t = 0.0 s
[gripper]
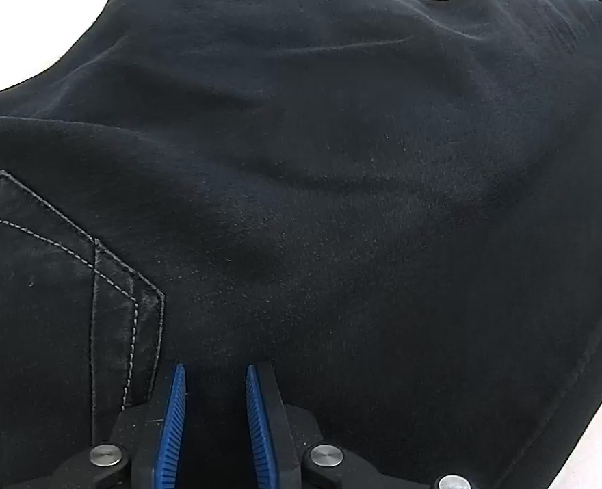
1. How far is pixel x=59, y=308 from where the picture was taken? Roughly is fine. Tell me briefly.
113mm, roughly.
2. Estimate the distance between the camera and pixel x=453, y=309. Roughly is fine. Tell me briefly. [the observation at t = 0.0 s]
140mm or so.
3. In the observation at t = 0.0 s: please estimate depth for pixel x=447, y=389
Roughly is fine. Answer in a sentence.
I'd say 132mm.
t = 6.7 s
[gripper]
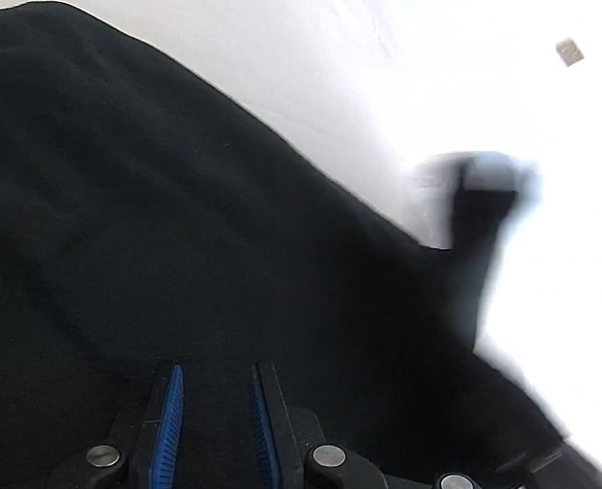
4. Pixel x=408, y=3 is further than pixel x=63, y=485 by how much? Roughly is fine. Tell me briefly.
By about 1637mm.
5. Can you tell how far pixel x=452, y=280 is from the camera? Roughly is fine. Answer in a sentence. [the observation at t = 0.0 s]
It's 143mm away.
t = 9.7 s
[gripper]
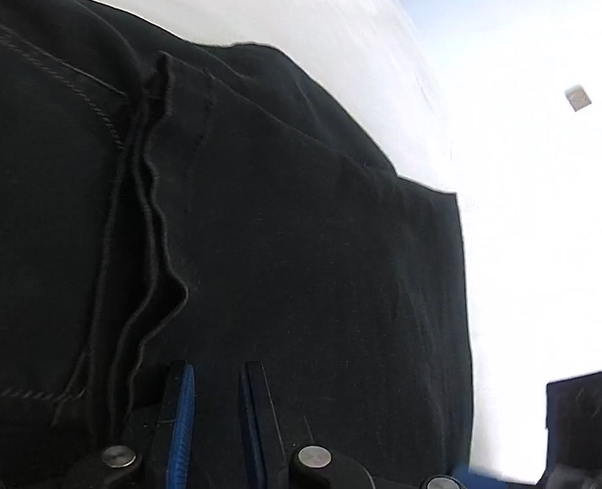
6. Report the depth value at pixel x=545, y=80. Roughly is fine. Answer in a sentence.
Its depth is about 1499mm.
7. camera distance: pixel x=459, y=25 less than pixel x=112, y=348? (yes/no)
No.
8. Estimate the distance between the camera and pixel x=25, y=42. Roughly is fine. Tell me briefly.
121mm, roughly.
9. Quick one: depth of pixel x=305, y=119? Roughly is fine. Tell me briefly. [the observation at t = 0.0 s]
Maybe 147mm.
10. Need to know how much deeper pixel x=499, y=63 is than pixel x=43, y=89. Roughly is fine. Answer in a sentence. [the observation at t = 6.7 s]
Pixel x=499, y=63 sits 1289mm further back.
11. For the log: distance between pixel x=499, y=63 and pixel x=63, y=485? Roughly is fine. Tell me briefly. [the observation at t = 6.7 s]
~1785mm
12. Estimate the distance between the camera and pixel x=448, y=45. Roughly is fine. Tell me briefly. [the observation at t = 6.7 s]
1568mm from the camera.
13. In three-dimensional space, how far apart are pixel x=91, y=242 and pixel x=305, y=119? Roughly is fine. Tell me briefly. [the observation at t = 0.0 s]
About 84mm.
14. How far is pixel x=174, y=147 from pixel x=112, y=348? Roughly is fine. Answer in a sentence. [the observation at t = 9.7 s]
It's about 80mm.
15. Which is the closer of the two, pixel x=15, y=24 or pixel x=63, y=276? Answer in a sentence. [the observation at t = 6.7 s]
The closer one is pixel x=63, y=276.
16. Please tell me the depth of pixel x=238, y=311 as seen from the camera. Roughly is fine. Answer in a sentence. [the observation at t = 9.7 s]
The camera is 159mm from pixel x=238, y=311.
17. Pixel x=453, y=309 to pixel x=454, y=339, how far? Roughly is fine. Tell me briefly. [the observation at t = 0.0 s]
About 10mm, straight-line.
